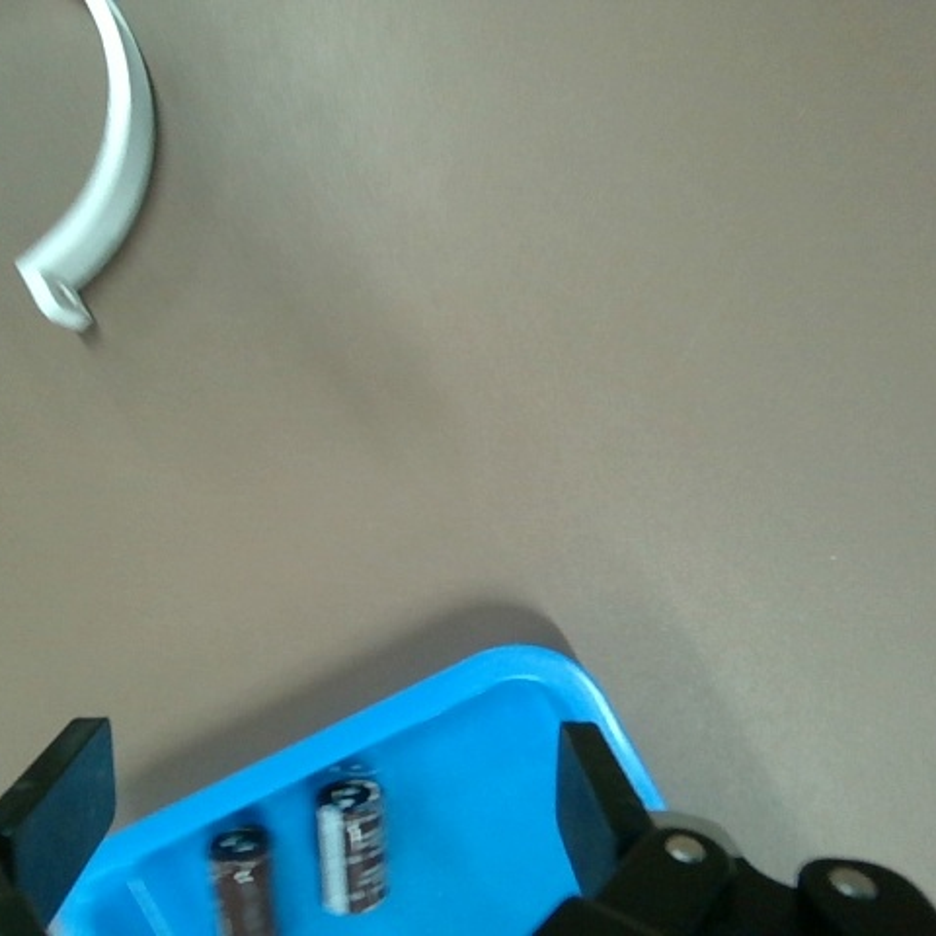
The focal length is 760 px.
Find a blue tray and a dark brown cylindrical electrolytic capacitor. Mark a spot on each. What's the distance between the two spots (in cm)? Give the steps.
Blue tray: pixel (461, 749), depth: about 33.2 cm
Dark brown cylindrical electrolytic capacitor: pixel (240, 853), depth: about 32.6 cm
Gap across the image: about 10.5 cm
Depth gap = 33.2 - 32.6 = 0.6 cm
Distance = sqrt(gap across the image^2 + depth gap^2) = sqrt(10.5^2 + 0.6^2) = 10.5 cm
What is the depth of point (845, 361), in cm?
29.9
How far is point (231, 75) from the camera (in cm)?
31.8
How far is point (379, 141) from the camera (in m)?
0.31
